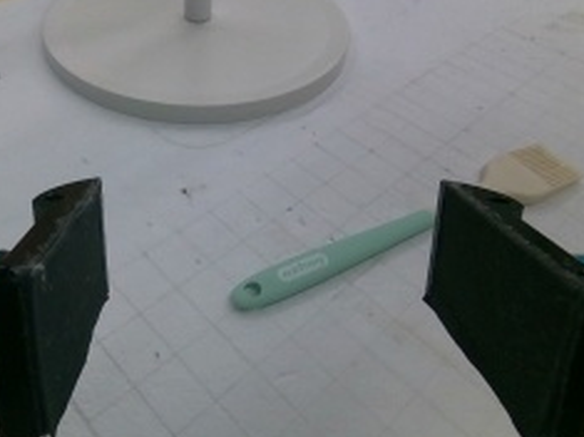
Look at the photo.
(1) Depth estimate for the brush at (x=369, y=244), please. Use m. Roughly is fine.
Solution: 0.25 m
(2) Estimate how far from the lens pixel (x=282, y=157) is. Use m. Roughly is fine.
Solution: 0.29 m
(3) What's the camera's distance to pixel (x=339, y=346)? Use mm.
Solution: 220 mm
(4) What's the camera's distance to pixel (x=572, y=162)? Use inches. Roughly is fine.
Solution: 13 in
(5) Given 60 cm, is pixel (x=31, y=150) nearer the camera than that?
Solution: yes
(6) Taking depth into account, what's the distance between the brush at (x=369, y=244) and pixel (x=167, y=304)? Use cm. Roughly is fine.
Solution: 9 cm
